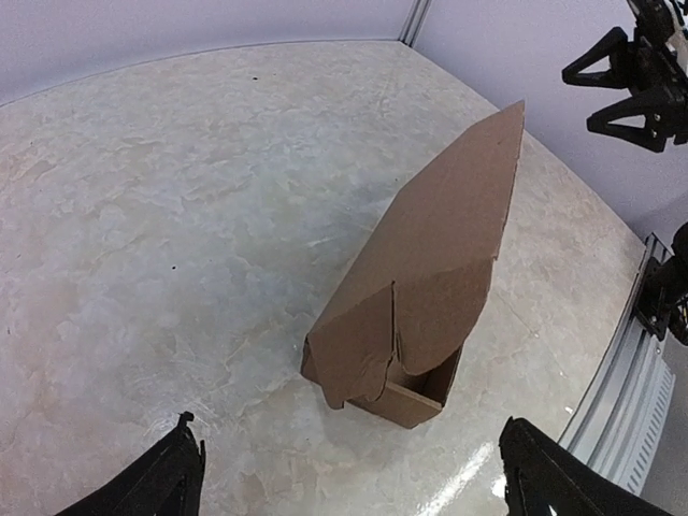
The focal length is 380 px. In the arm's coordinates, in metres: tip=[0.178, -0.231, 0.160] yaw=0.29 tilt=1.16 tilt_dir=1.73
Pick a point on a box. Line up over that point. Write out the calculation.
Box: pixel (383, 346)
Where the gripper would land: (283, 488)
Error right in the picture ≈ 0.030 m
Error up in the picture ≈ 0.056 m
Picture right, in the arm's axes = (cos(yaw), sin(yaw)) = (cos(0.29), sin(0.29)) = (0.958, 0.286)
Picture up, in the arm's axes = (-sin(yaw), cos(yaw)) = (-0.286, 0.958)
Move = error right × picture right + error up × picture up = 0.030 × (0.958, 0.286) + 0.056 × (-0.286, 0.958) = (0.013, 0.062) m
New position = tip + move = (0.178, -0.231) + (0.013, 0.062) = (0.191, -0.169) m
Length of the move = √(0.013² + 0.062²) = 0.063 m
Already lined up (within 0.02 m)? 0.063 ≥ 0.02, so no
